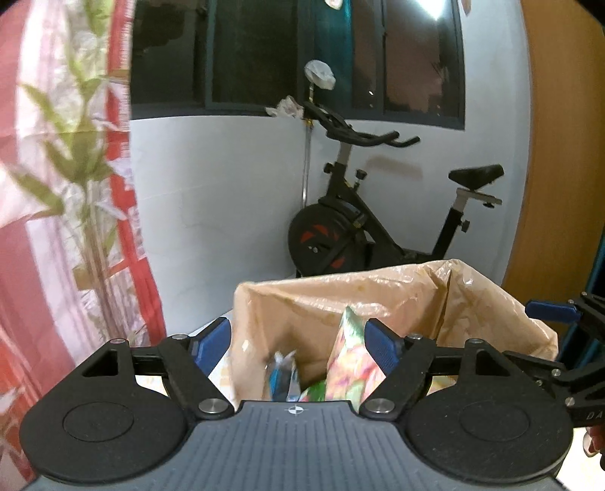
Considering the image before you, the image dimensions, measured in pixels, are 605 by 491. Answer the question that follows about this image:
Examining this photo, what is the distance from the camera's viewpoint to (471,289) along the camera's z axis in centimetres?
30.4

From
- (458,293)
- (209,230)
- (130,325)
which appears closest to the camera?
(458,293)

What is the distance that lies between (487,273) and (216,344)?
1442mm

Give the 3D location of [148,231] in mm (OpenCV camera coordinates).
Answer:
(-560, -93, 966)

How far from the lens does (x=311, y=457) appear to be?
0.045 meters

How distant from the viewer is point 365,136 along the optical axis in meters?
1.056

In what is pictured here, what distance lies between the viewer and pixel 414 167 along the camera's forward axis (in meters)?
1.291

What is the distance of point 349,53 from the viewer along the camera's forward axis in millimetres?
1436

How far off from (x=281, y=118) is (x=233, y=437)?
1583 mm

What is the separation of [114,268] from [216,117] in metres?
0.843

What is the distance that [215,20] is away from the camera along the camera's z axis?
1.005 meters

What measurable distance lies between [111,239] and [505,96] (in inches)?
61.89

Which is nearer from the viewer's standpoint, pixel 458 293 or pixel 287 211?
pixel 458 293

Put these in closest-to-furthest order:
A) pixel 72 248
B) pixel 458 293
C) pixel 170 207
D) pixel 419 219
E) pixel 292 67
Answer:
pixel 458 293
pixel 72 248
pixel 170 207
pixel 419 219
pixel 292 67

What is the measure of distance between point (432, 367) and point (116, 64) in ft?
2.545

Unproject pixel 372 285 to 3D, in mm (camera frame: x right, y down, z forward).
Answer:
(90, 35, 326)

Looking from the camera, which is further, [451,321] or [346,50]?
[346,50]

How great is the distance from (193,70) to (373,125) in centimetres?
96.6

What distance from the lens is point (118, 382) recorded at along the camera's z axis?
6.2cm

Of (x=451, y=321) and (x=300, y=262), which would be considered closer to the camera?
(x=451, y=321)

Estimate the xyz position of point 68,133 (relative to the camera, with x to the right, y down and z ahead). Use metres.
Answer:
(-0.422, -0.227, 0.359)

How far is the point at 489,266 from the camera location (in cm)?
115.0

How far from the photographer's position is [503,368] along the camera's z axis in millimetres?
66
